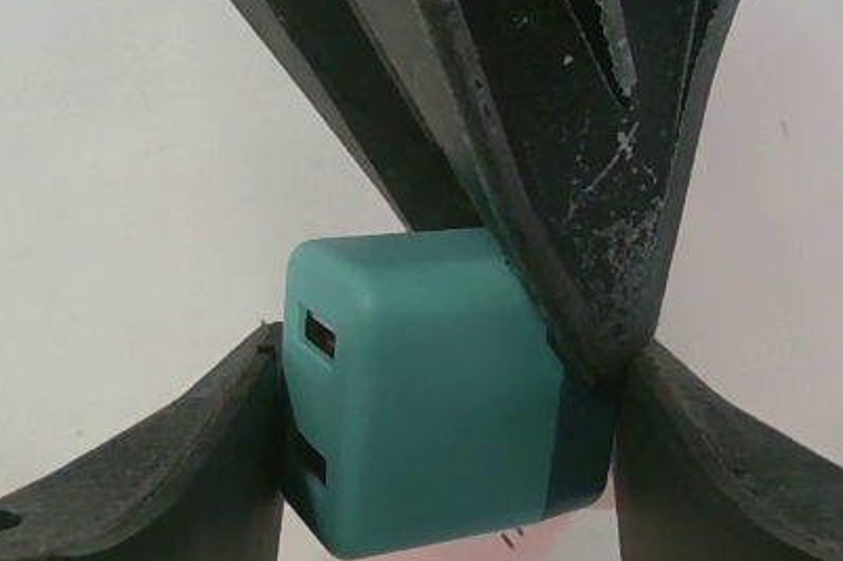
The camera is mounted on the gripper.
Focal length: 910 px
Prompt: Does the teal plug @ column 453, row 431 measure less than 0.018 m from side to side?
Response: no

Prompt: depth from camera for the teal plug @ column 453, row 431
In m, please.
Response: 0.122

